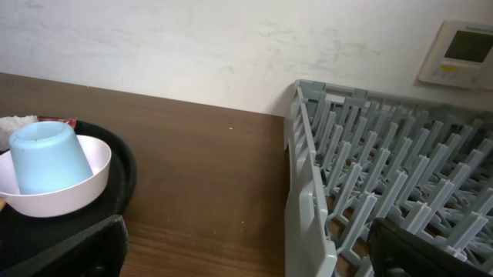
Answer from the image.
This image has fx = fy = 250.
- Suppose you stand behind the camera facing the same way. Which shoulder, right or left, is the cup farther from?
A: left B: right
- B
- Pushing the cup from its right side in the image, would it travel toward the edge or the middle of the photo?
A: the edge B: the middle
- A
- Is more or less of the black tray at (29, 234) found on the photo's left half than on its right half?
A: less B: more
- B
